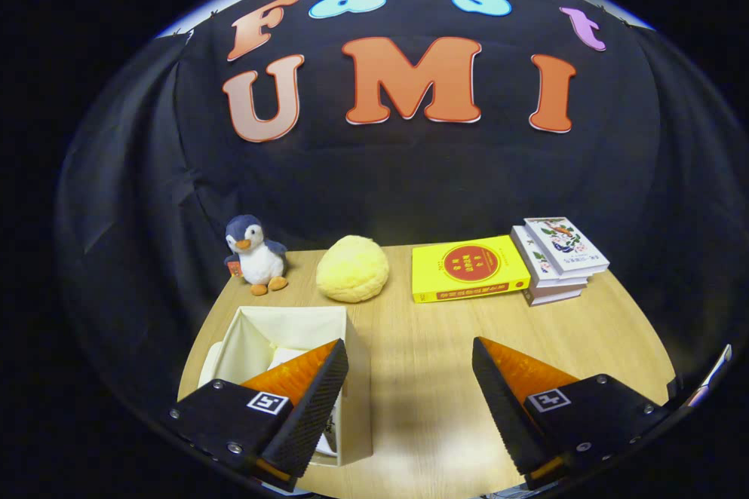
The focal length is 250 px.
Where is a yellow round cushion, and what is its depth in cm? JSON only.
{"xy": [352, 268], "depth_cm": 48.7}
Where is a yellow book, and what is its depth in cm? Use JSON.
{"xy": [467, 268], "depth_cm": 53.7}
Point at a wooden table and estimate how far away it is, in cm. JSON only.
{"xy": [431, 354], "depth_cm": 41.2}
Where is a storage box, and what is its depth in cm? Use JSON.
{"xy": [288, 324], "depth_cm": 33.6}
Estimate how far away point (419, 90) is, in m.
0.509
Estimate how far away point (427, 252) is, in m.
0.615
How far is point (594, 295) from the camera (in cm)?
48.6
